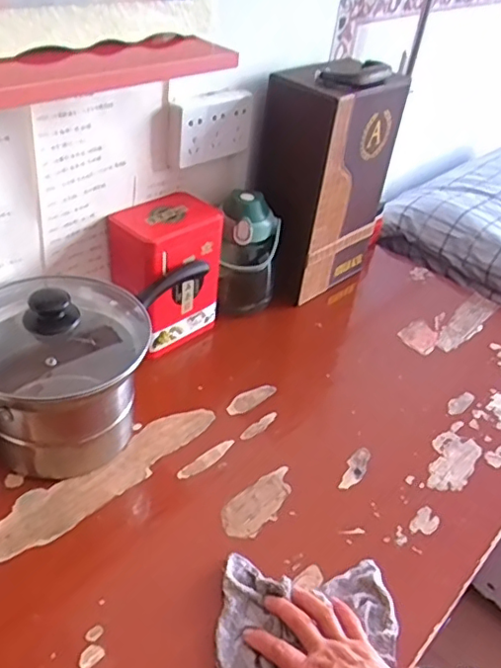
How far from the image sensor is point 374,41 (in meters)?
1.152

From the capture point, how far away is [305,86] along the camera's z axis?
79.8cm

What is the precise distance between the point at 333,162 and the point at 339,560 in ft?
1.769

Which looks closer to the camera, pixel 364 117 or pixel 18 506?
pixel 18 506

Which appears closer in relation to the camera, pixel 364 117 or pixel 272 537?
pixel 272 537

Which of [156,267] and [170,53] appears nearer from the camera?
[170,53]

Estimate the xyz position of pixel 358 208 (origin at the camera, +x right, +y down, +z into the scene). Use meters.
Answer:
(0.174, -0.202, 0.971)

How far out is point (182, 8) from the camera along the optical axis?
25.94 inches

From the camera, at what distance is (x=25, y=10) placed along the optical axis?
0.536 metres

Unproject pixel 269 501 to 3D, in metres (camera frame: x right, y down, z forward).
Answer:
(0.022, 0.197, 0.697)

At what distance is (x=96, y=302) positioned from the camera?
71.1cm

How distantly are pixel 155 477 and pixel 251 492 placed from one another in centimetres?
11.6

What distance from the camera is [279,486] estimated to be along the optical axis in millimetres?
714

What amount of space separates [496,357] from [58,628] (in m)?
0.735

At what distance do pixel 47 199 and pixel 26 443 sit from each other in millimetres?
285

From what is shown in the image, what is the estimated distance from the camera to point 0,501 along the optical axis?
79.4cm

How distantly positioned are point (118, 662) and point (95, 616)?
51 millimetres

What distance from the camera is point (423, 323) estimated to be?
3.299 feet

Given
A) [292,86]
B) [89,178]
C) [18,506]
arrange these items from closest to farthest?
[18,506], [89,178], [292,86]

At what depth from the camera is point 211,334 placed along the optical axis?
0.952m

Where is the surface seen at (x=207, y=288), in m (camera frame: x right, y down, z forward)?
(-0.064, -0.067, 0.873)

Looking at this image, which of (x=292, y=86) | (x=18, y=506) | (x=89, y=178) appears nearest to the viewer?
(x=18, y=506)

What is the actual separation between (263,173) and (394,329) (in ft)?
1.149
